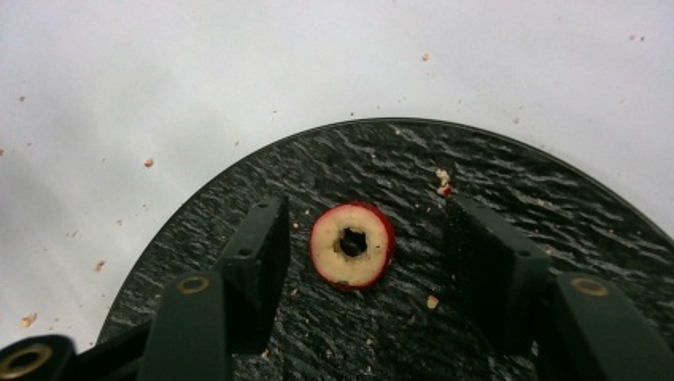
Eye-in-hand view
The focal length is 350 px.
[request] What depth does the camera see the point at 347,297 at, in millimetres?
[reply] 127 millimetres
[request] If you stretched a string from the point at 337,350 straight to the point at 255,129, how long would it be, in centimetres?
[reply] 10.5 centimetres
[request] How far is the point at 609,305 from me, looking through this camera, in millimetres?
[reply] 57 millimetres
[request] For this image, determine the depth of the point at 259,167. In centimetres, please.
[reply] 13.6 centimetres
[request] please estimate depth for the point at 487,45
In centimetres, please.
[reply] 15.4 centimetres
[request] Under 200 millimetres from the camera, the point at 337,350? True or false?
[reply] true
